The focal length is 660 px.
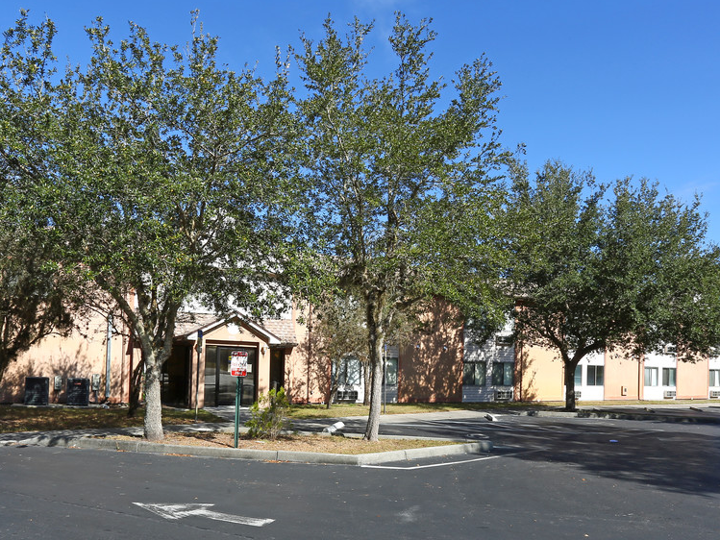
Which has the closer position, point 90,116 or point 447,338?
point 90,116

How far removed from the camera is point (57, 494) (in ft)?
28.8

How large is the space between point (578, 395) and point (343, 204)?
3052 centimetres

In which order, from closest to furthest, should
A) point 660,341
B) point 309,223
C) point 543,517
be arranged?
point 543,517 < point 309,223 < point 660,341

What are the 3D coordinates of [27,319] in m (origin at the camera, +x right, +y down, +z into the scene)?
(-9.63, 1.43, 18.64)

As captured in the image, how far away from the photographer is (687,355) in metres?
32.1

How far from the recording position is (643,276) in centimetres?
2851

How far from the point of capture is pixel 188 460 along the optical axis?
13.0m

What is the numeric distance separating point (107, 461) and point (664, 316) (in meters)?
23.0

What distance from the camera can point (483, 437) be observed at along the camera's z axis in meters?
18.8

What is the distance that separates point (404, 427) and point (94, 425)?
378 inches

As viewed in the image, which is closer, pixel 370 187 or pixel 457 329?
pixel 370 187

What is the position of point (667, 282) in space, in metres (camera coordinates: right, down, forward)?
(12.85, 0.52, 28.61)

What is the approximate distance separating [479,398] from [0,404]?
24248mm

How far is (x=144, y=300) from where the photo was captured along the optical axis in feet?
51.7

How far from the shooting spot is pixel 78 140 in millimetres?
12358

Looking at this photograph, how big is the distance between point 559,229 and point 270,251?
17895 mm

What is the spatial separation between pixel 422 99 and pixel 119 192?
726 cm

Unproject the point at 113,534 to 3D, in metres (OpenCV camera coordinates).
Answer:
(-2.56, 2.76, 6.67)

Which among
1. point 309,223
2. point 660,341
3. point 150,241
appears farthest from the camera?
point 660,341

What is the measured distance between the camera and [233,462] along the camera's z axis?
12869mm

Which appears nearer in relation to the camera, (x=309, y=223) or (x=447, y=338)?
(x=309, y=223)

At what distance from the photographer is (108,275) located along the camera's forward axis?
15.3 meters
